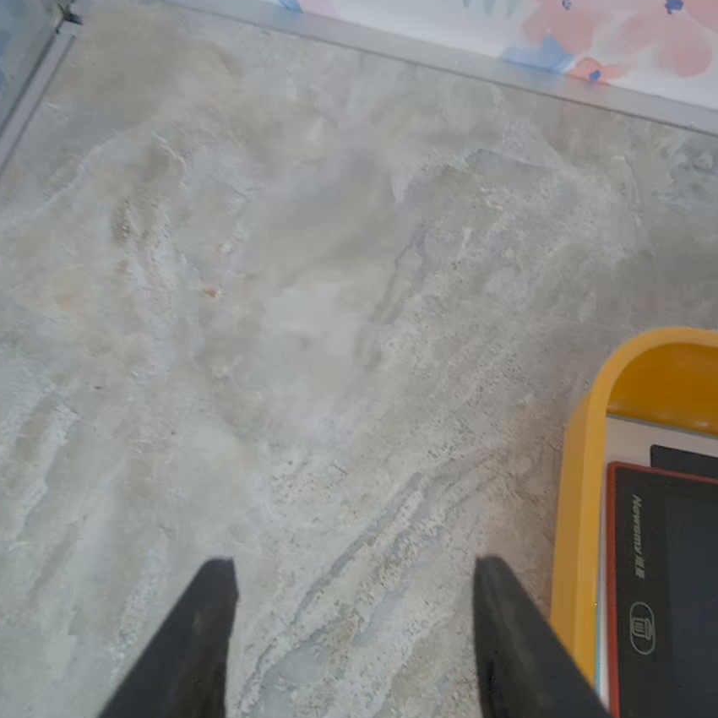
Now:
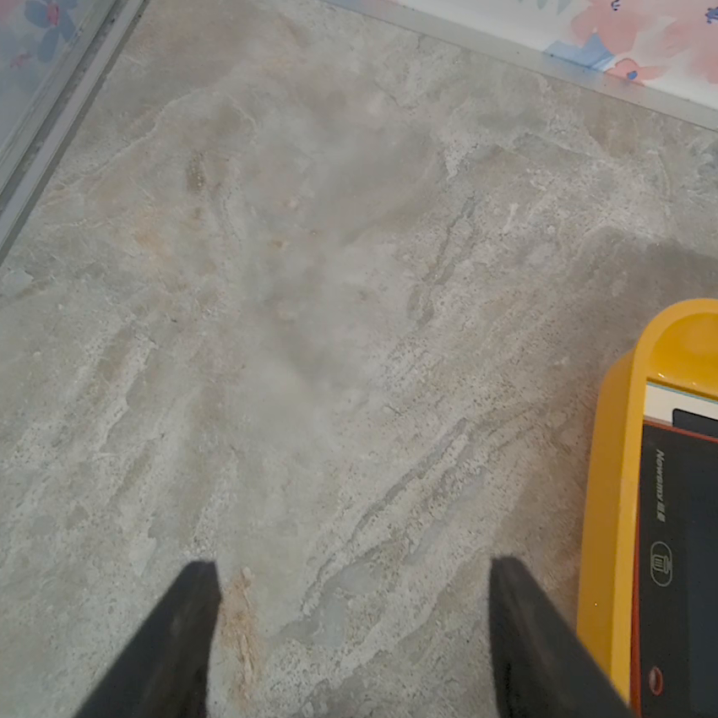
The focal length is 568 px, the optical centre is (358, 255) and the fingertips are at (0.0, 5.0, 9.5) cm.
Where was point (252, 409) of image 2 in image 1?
[183, 480]
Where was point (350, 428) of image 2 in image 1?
[292, 494]
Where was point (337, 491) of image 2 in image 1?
[278, 566]
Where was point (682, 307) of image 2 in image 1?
[646, 338]
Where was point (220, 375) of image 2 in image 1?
[148, 445]
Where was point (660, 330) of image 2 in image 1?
[620, 367]
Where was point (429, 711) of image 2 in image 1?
out of view
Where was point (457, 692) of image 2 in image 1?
out of view
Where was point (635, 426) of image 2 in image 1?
[596, 476]
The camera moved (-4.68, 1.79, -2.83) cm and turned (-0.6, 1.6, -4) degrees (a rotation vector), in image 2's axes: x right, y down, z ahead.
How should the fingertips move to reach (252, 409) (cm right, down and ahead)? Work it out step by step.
In image 1: (183, 480)
Lens distortion: small
With the camera's turn undone = (183, 480) rotated by (0.6, -1.6, 4) degrees = (151, 462)
Parallax in x = 151 - 252 = -101 px
Pixels from centre = 151 - 358 = -207 px
Depth = (focal length * move right - pixels from centre * move ahead) / parallax = (568 * (-4.68) - (-207) * (-2.83)) / (-101) = (-2658.24 - 585.81) / (-101) = -3244.05 / (-101) = 32.1 cm
Right of the camera: about -6.0 cm
Down from the camera: about 8.1 cm
Offset = (right, down, depth) - fingertips = (-6.0, 8.1, 32.1) - (0.0, 5.0, 9.5) = (-6.0, 3.1, 22.6) cm
Between the fingers? no
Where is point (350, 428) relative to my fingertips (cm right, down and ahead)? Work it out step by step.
In image 1: (292, 494)
Lens distortion: small
With the camera's turn undone = (292, 494) rotated by (0.6, -1.6, 4) degrees = (260, 482)
Parallax in x = 260 - 350 = -90 px
Pixels from centre = 260 - 358 = -98 px
Depth = (focal length * move right - pixels from centre * move ahead) / parallax = (568 * (-4.68) - (-98) * (-2.83)) / (-90) = (-2658.24 - 277.34) / (-90) = -2935.58 / (-90) = 32.6 cm
Right of the camera: about -0.4 cm
Down from the camera: about 9.3 cm
Offset = (right, down, depth) - fingertips = (-0.4, 9.3, 32.6) - (0.0, 5.0, 9.5) = (-0.4, 4.3, 23.1) cm
Between the fingers? no
